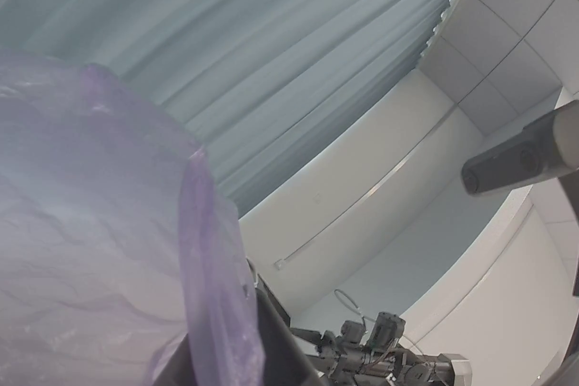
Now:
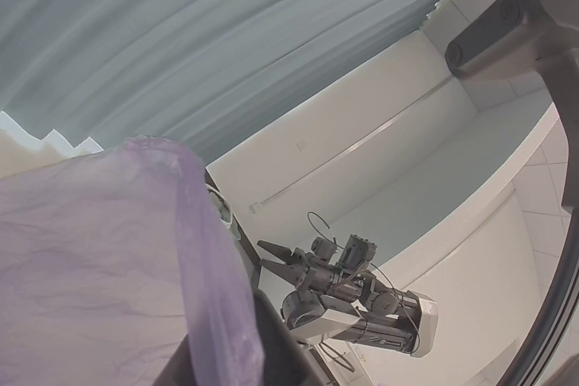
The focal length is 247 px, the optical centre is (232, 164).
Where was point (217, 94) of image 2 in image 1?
[236, 166]
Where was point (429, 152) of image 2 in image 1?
[444, 185]
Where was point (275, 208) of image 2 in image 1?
[300, 262]
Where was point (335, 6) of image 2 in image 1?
[334, 75]
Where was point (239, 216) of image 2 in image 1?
[264, 275]
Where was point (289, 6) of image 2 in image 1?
[293, 86]
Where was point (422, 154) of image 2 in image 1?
[437, 189]
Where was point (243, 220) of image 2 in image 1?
[269, 279]
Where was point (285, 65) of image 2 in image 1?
[294, 131]
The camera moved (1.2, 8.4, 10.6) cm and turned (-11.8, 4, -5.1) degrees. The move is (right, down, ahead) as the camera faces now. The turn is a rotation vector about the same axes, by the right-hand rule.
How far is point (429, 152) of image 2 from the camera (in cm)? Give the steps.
In image 1: (444, 185)
Lens distortion: too large to triangulate
Depth ≈ 193.7 cm
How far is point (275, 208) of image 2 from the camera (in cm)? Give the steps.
In image 1: (300, 262)
Lens distortion: small
Without the rotation = (300, 262) rotated by (11.8, -4, 5.1) degrees = (272, 210)
Shift in x = 272 − 275 = -3 px, too small to triangulate
Depth ≈ 221.3 cm
